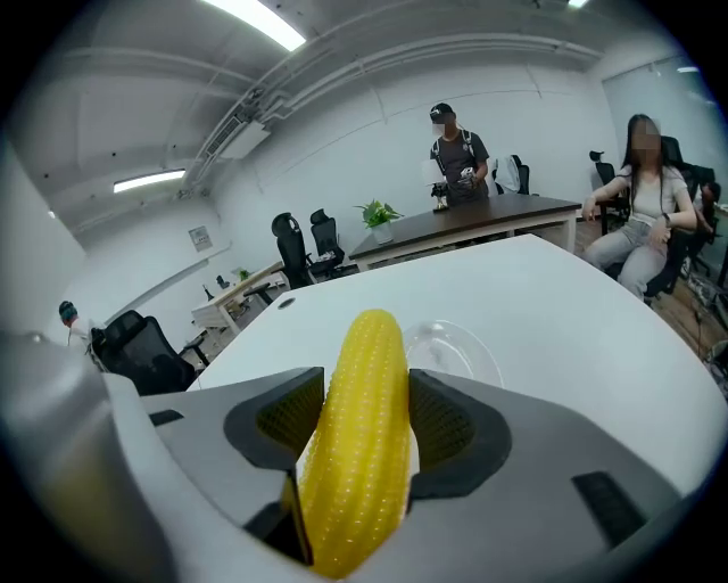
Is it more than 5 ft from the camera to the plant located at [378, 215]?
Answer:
No
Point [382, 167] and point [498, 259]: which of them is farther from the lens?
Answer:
Point [382, 167]
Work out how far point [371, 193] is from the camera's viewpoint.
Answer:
Around 8.5 ft
